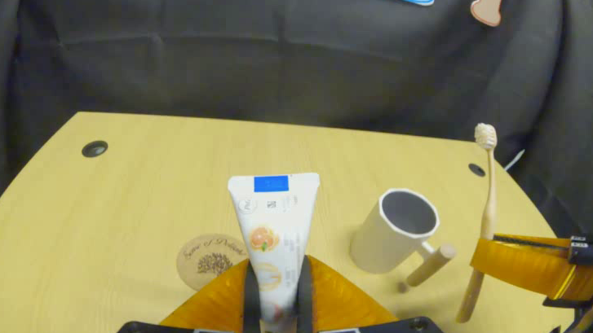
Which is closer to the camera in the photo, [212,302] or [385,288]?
[212,302]

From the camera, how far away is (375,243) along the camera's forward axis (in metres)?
0.298

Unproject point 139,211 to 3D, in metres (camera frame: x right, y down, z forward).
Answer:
(-0.251, 0.087, 0.364)

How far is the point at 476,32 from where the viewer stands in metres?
0.574

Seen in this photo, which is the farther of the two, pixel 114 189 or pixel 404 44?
pixel 404 44

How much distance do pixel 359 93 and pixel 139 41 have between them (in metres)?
0.653

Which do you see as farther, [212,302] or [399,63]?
[399,63]

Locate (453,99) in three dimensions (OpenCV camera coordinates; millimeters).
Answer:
(527, -240, 732)

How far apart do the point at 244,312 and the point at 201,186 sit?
1.265 ft

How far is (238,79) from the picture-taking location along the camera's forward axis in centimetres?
65.8

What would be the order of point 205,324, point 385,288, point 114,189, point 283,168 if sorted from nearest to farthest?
1. point 205,324
2. point 385,288
3. point 114,189
4. point 283,168

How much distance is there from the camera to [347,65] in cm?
65.1

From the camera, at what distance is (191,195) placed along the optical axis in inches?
16.50

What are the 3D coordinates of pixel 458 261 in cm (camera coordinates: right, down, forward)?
(27.8, 18.9, 35.8)

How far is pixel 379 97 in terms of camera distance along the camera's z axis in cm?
71.8

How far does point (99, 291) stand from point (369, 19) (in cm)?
84.1

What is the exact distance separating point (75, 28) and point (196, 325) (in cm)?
93.2

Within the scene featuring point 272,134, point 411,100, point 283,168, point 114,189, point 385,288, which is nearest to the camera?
point 385,288

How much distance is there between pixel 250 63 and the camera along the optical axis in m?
0.632

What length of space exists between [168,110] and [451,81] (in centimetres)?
89.2

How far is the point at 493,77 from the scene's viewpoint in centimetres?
67.7

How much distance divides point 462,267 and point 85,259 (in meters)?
0.584

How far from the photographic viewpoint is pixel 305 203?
11.3 cm
